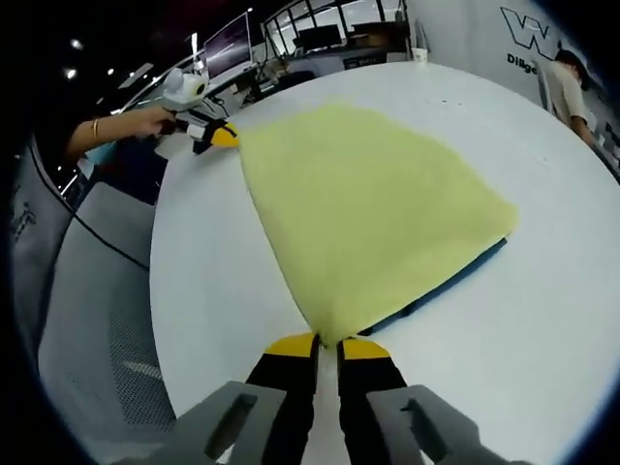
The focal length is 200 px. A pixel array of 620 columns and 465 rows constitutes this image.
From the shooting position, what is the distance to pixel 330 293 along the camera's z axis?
135 mm

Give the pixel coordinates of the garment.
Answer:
[367, 203]

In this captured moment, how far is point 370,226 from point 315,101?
0.376 meters

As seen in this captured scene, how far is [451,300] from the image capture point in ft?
0.383

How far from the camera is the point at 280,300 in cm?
14.7

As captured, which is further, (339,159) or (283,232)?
(339,159)

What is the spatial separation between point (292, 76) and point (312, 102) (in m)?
2.372

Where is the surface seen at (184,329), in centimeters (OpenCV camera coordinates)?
(-12.9, 8.5, 14.9)

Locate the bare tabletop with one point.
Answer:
[543, 320]

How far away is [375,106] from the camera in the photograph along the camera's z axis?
0.307m

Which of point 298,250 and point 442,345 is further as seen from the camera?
point 298,250

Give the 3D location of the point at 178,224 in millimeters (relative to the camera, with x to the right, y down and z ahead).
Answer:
(-203, -22, 241)

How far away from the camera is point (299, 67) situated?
189.4 centimetres

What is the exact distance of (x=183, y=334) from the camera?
14.6cm

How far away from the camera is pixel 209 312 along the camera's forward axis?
0.504 ft

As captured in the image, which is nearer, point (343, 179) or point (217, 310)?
point (217, 310)

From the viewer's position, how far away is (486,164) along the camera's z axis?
0.581 ft

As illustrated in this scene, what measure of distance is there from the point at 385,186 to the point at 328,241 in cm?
7.5

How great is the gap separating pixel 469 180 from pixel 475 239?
7.4cm
